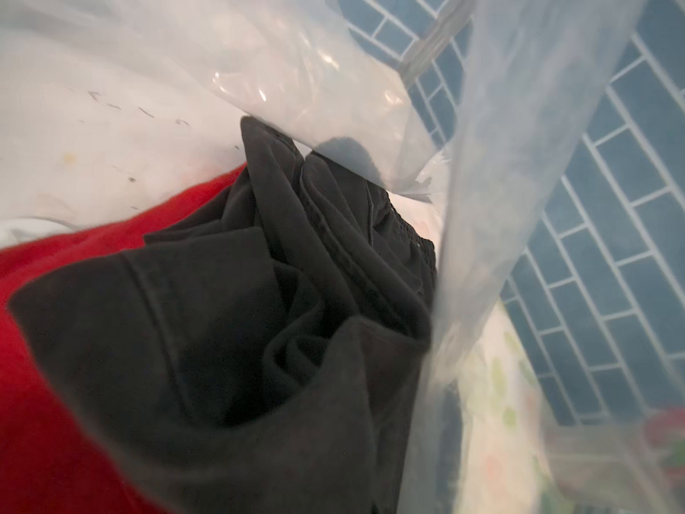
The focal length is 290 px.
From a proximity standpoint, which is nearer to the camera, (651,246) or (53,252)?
(53,252)

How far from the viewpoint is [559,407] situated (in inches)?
19.69

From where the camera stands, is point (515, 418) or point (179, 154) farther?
point (515, 418)

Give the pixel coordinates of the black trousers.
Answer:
(224, 333)

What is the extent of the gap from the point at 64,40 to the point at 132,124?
6.5 cm

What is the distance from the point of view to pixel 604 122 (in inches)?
18.11

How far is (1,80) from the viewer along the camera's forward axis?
0.499ft

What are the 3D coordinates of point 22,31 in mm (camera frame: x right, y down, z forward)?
(-200, -132, 170)

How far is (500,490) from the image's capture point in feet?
0.993

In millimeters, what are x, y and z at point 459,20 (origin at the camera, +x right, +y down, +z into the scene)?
(210, -404, 579)

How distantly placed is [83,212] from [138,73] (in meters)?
0.122

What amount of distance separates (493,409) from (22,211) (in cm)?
45.1

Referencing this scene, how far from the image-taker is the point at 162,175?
7.57 inches

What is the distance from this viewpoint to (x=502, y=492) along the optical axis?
304 millimetres

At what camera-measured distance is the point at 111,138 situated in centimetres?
18.0

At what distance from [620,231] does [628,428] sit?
0.244 meters

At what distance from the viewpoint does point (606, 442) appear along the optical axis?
0.358 m
